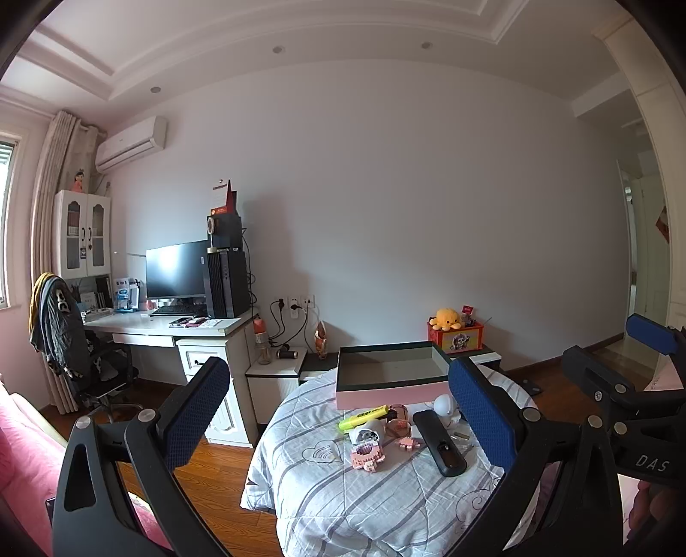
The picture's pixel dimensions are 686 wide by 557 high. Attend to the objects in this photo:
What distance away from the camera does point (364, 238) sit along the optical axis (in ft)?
5.416

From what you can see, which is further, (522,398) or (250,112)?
(250,112)

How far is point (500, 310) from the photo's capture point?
1.661m

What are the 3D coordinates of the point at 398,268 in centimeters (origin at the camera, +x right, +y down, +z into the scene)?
(39.2, -9.1, 165.9)

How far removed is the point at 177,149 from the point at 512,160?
8.684ft

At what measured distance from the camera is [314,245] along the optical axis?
166.0cm

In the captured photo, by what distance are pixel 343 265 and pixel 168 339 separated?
3.685ft

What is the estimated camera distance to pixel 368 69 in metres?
1.546

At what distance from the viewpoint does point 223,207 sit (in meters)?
1.385

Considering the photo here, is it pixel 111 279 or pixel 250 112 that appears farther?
pixel 111 279

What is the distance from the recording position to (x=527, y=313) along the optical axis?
5.433ft

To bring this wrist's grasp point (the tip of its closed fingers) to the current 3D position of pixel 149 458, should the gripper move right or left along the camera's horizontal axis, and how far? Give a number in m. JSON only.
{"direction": "left", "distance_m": 0.051}

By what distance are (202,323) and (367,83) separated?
1.972 meters

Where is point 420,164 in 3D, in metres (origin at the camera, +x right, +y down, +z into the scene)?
(0.568, -0.800, 1.606)

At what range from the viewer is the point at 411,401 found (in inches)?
20.22

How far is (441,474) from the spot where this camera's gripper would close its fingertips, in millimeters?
335

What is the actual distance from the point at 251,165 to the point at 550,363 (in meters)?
2.902

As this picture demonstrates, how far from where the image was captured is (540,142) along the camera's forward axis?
1.542 metres

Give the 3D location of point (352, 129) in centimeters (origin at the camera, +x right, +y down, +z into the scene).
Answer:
(10.6, -104.7, 159.8)

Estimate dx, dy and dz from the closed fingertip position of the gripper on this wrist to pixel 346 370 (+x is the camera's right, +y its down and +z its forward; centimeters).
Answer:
(2.6, 20.9, 57.2)

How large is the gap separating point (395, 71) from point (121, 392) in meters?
3.155

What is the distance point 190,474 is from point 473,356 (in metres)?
1.732

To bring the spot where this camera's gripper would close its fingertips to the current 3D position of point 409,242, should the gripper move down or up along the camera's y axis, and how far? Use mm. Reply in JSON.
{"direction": "up", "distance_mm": 292}

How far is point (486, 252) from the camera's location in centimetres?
163.5
